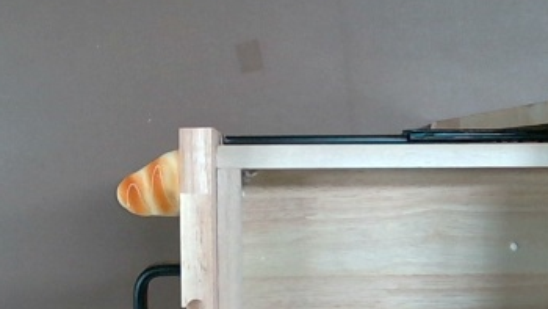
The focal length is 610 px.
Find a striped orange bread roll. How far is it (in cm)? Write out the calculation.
Pixel: (149, 192)
Edge pixels: (148, 163), (148, 215)
Span in pixels = 215 - 163 = 52 px
Actual span ≈ 5.0 cm
Depth = focal length · actual span / span in pixels = 610 · 5.0 / 52 = 58.7 cm
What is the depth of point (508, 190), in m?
0.38
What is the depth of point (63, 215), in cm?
63.0
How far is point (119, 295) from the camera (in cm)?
63.6
